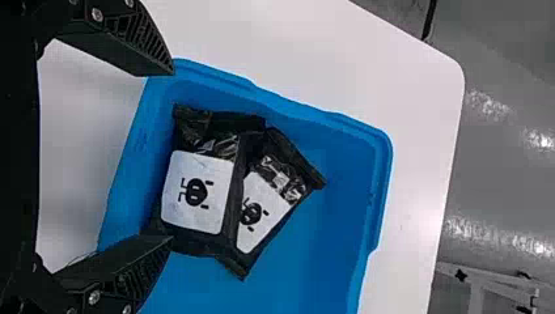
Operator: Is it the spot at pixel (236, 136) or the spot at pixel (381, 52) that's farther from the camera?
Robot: spot at pixel (381, 52)
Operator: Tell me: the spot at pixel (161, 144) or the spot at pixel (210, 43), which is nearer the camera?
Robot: spot at pixel (161, 144)
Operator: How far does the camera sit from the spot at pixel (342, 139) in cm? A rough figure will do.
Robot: 30
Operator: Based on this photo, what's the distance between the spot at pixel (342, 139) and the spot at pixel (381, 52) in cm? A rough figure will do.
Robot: 18
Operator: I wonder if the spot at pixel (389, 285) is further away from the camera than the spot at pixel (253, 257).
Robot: yes
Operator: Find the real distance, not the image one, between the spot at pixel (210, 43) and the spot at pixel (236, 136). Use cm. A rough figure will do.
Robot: 12
